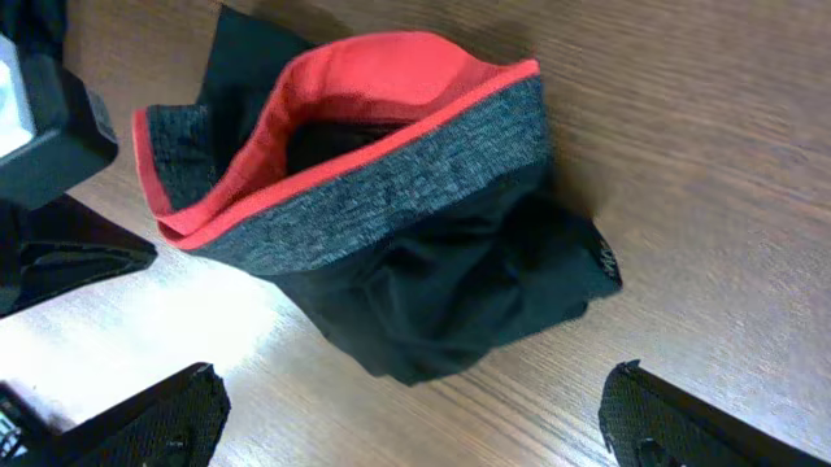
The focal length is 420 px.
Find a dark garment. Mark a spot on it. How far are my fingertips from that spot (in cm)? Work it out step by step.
Where the fingertips would meet: pixel (410, 386), depth: about 9.5 cm
Dark garment: pixel (431, 258), depth: about 21.2 cm
Ahead = object depth - fingertip depth = 21.2 - 9.5 = 11.7 cm
Right of the fingertips: about 1.0 cm
Down from the fingertips: about -2.2 cm
Distance = sqrt(ahead^2 + right^2 + down^2) = sqrt(11.7^2 + 1.0^2 + (-2.2)^2) = 11.9 cm
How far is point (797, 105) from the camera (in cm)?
18.4
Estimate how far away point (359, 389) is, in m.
0.301
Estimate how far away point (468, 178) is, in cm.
20.6
